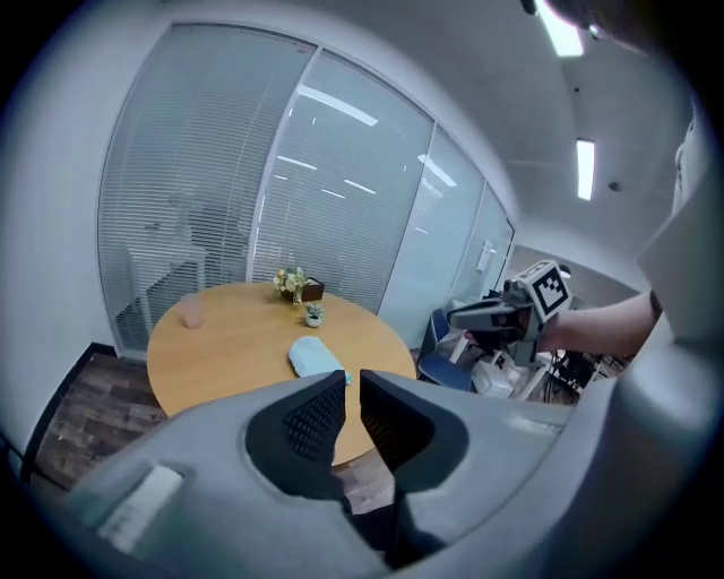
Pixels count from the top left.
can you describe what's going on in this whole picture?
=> it's a wide fisheye view of an office-like room with a rounded wooden table in front of tall glass panels with blinds behind some of them. a few small things sit on the table, including flowers, a little potted plant and a flat pale blue item. dark gripper jaws poke in from the bottom, and on the right an arm reaches in near another device with a black and white square marker on it.
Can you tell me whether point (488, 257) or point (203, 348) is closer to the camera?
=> point (203, 348)
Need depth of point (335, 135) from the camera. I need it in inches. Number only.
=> 34.4
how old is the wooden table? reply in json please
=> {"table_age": null, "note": "can't tell the table's age from a photo"}
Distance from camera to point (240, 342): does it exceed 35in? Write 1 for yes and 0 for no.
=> 0
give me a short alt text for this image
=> fisheye view from a gripper facing a wooden table with small plants in a glass-walled room.
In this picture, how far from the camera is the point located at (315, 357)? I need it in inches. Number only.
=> 19.4
